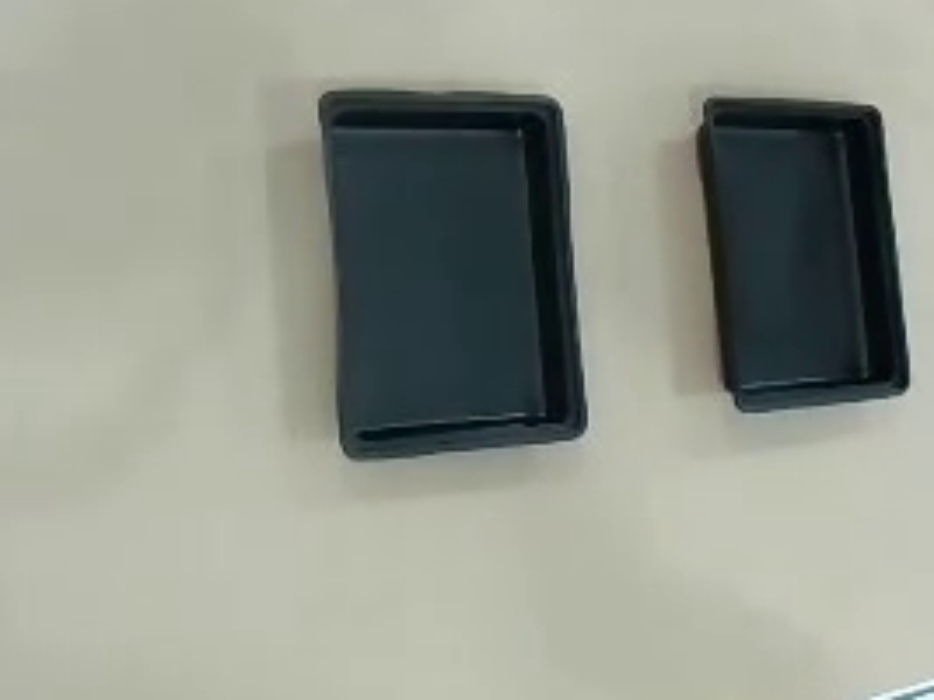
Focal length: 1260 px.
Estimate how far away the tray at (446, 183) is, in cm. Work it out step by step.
True size ≈ 12.8 cm
Edges: (336, 276), (567, 262)
Apparent size = √((567 − 336)² + (276 − 262)²) = 231 px
Depth = focal length × true size / apparent size = 1260 × 12.8 / 231 = 69.8 cm
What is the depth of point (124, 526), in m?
0.608
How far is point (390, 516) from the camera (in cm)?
67.2
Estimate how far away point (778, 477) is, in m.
0.785
